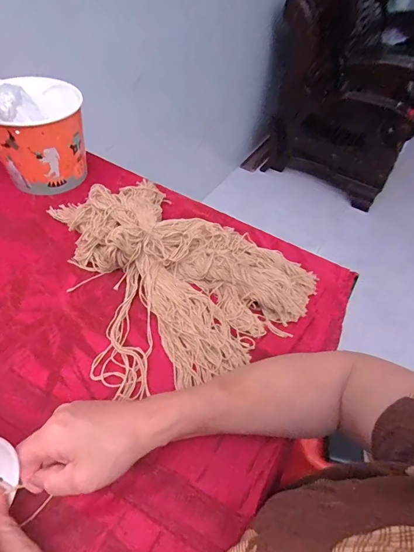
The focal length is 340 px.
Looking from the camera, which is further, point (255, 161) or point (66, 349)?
point (255, 161)

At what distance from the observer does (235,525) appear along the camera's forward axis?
305mm

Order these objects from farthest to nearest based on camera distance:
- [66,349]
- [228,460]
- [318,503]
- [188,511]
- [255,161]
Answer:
[255,161] > [66,349] > [228,460] > [188,511] > [318,503]

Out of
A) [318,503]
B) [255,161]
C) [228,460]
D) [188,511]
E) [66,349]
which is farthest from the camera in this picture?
[255,161]

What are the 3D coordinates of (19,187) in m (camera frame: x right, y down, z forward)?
(-0.330, -0.155, 0.592)

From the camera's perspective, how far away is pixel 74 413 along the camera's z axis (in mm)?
288

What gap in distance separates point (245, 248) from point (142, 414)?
0.289 m

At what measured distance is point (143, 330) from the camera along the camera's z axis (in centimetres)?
43.0

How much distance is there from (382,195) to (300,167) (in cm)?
48.5

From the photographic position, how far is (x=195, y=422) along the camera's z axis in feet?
0.994

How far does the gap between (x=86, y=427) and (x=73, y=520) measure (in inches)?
3.77

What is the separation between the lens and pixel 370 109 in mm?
1478

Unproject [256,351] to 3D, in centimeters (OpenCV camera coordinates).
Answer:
(6.2, 9.5, 42.4)

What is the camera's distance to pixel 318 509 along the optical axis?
24.9cm

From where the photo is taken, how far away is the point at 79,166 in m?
0.598

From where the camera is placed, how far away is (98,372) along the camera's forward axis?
38.9 cm

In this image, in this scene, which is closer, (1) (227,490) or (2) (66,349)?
(1) (227,490)

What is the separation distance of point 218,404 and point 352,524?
0.133 metres

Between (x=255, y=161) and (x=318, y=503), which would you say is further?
(x=255, y=161)

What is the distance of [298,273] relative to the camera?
1.610 feet

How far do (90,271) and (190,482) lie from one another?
303 millimetres

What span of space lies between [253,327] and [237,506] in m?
0.198

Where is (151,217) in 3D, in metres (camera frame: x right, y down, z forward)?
(-0.084, -0.088, 0.508)
